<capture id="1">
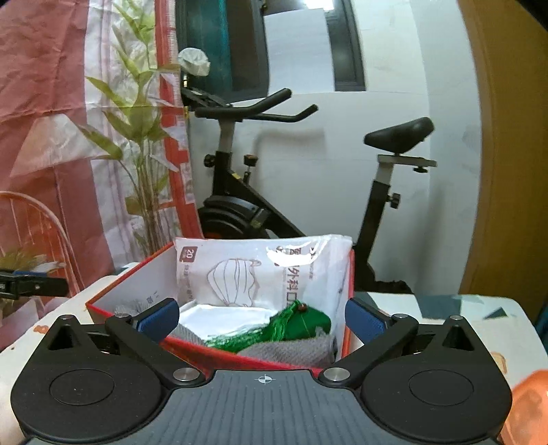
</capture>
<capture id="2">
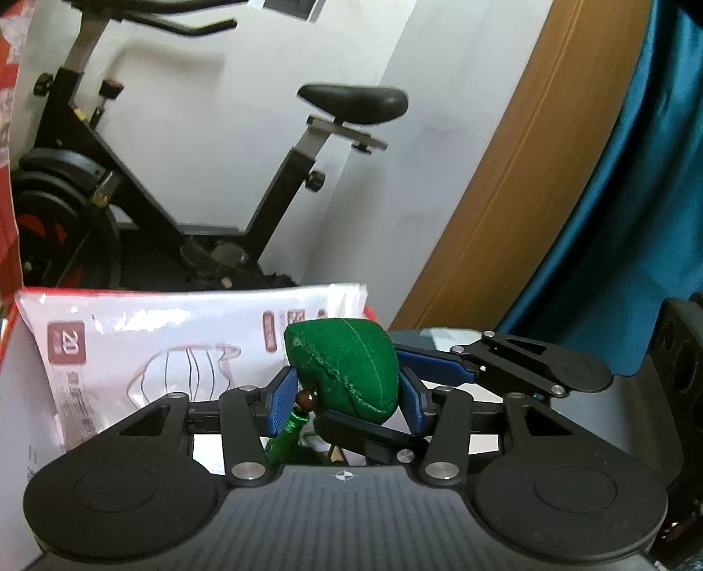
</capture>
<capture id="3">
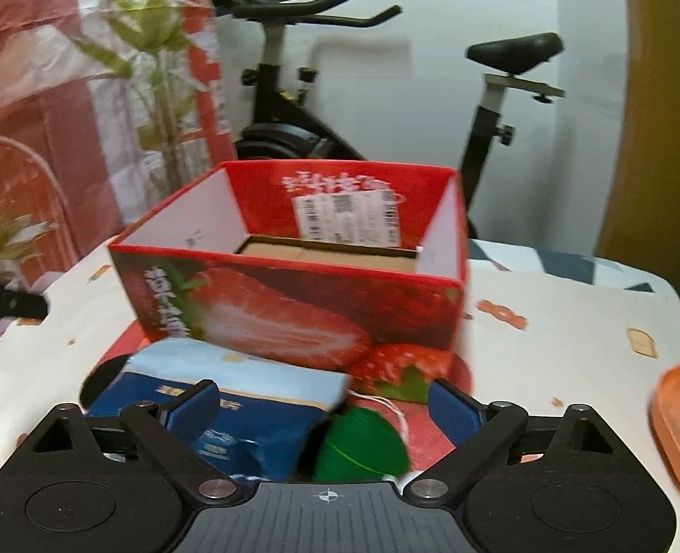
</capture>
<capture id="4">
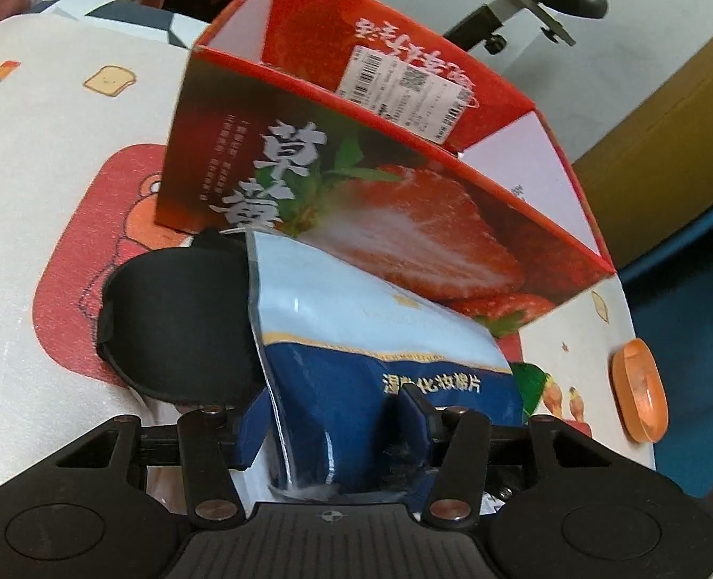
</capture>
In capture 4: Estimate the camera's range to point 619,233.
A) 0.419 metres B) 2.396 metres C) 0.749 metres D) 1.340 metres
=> C
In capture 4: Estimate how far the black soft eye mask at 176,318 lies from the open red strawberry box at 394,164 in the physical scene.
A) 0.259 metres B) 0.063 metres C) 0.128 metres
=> C
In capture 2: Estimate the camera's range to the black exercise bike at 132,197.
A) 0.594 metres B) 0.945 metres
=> A
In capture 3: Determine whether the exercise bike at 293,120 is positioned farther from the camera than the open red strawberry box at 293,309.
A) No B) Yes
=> B
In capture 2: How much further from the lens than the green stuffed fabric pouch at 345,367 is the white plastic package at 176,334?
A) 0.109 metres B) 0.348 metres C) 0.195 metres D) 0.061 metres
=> D
